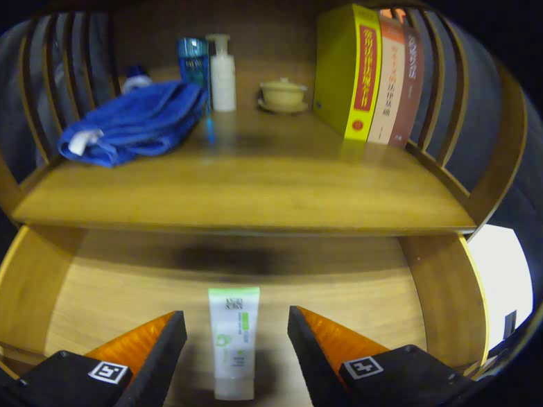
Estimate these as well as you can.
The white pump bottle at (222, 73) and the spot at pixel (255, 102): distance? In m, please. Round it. 0.10m
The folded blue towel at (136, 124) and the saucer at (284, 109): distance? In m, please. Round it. 0.24m
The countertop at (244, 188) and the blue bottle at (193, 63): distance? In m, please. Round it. 0.28m
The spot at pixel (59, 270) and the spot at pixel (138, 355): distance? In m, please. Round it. 0.26m
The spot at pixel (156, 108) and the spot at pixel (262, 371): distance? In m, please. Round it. 0.34m
